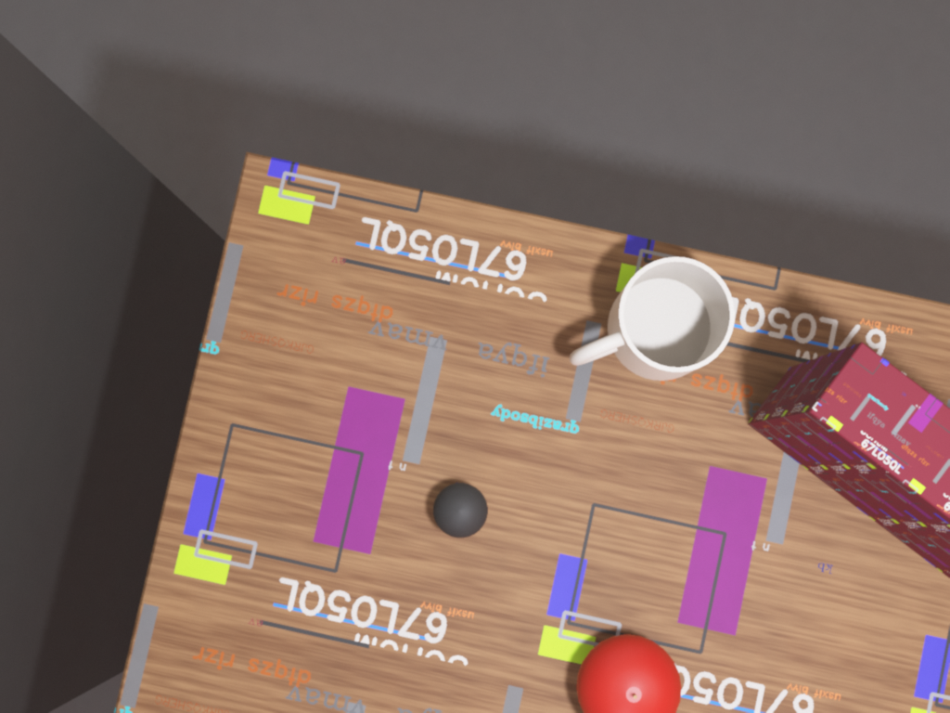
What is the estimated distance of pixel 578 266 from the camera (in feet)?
3.562

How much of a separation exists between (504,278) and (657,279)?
0.114 metres

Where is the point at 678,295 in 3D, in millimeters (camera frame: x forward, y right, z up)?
(1080, 151, 45)

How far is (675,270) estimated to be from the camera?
103.7 cm

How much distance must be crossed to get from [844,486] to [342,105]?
1008mm

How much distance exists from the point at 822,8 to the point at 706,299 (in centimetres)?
92.0

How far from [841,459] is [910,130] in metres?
1.012

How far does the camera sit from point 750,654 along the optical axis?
1.062m

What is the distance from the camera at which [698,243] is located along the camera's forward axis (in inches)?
71.76

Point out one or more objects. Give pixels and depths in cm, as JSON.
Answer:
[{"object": "ball", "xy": [460, 510], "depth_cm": 103.2}]

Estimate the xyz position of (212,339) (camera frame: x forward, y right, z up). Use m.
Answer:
(1.082, -0.195, 0.013)

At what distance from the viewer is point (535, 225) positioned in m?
1.088

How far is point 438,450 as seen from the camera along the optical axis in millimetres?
1075

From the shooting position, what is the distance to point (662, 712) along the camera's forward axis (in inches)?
39.35

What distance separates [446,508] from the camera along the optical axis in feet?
3.393

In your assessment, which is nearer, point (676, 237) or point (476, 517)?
point (476, 517)

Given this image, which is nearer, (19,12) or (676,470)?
(676,470)

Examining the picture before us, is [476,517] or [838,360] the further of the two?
[476,517]
